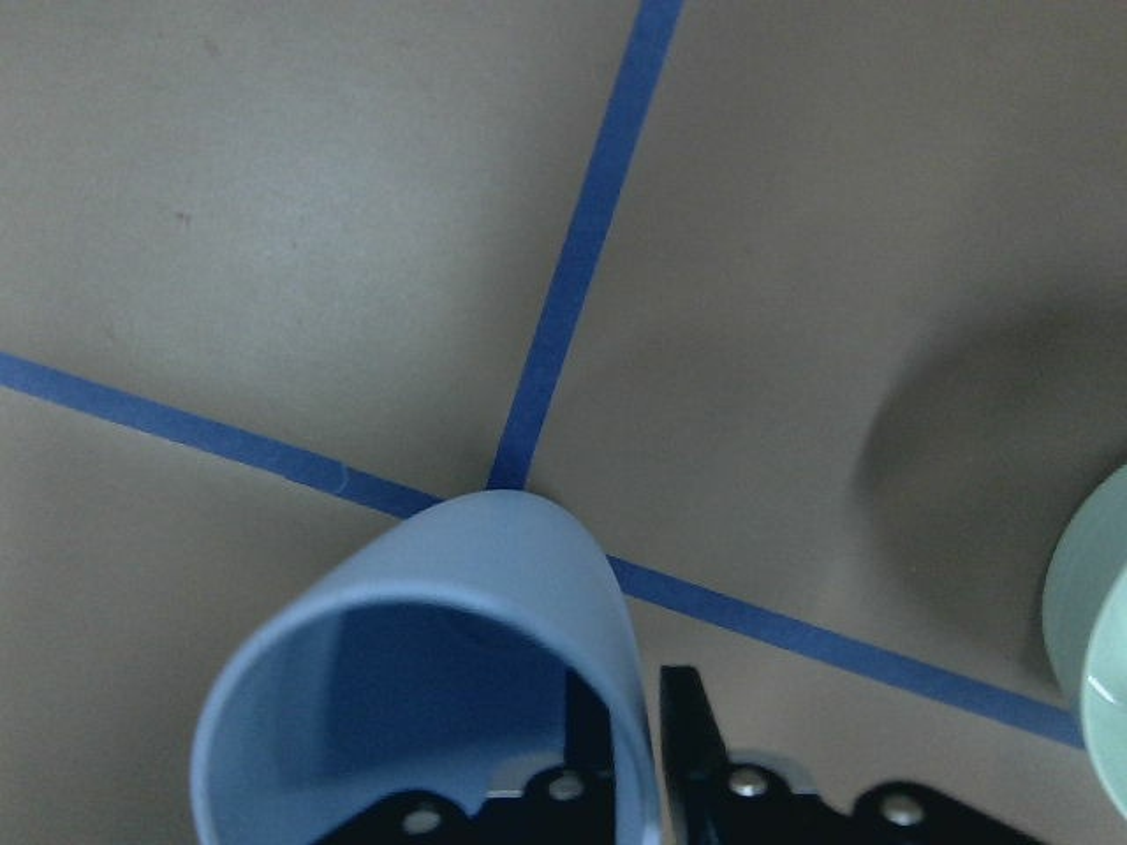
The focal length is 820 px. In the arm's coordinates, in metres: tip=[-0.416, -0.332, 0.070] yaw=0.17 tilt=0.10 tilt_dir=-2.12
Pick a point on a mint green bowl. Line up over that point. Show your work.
Mint green bowl: at (1085, 585)
Going straight down, the gripper lands at: (631, 695)
Gap right in the picture ≈ 0.107 m
Gap up in the picture ≈ 0.011 m
Picture right, in the arm's axes = (cos(yaw), sin(yaw)) = (cos(0.17), sin(0.17)) = (0.986, 0.169)
Picture up, in the arm's axes = (-sin(yaw), cos(yaw)) = (-0.169, 0.986)
Move = gap right × picture right + gap up × picture up = 0.107 × (0.986, 0.169) + 0.011 × (-0.169, 0.986) = (0.104, 0.029) m
Goal = tip + move = (-0.416, -0.332) + (0.104, 0.029) = (-0.312, -0.303) m
Distance to move = √(0.104² + 0.029²) = 0.108 m
Lined up already (within 0.02 m)? 0.108 ≥ 0.02, so no
